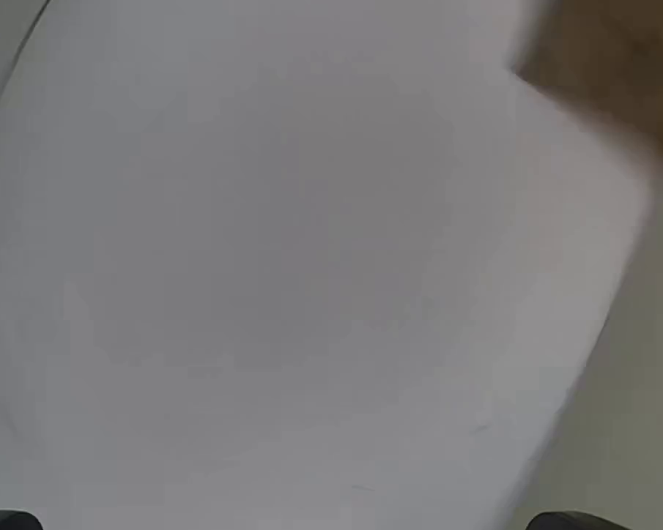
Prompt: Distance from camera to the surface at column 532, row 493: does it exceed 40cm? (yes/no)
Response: Yes

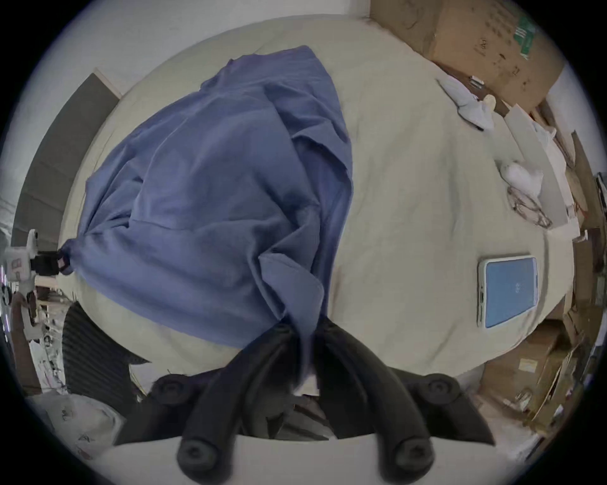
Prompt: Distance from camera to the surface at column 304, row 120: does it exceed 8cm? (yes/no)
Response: Yes

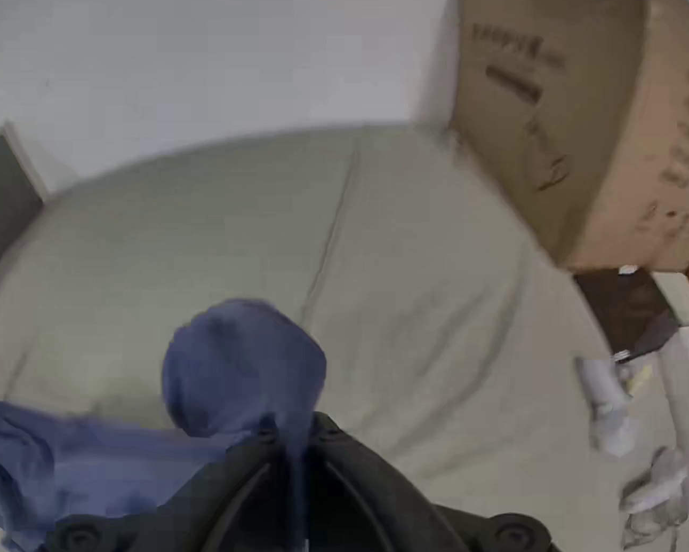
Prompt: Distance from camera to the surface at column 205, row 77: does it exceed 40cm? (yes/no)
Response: Yes

